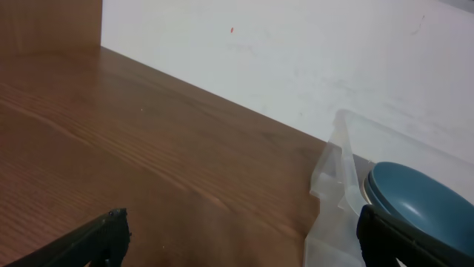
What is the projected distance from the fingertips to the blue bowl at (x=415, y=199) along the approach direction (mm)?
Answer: 222
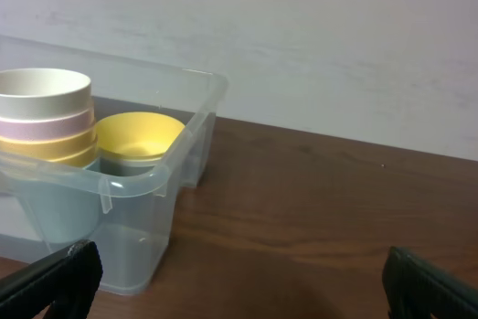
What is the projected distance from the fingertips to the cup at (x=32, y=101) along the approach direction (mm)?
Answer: 119
